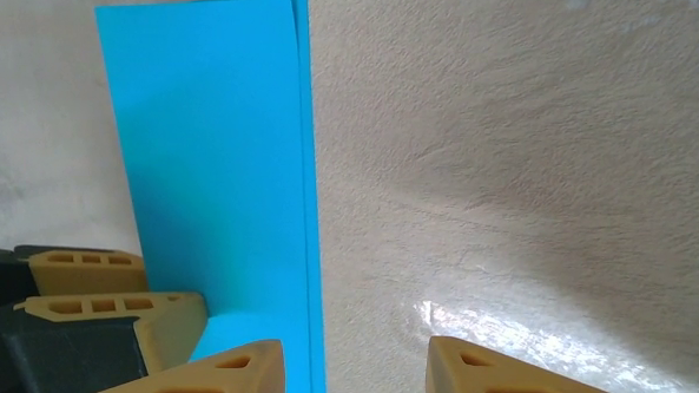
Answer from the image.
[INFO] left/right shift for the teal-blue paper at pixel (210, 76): left by 49 mm
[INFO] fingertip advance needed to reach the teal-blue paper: 85 mm
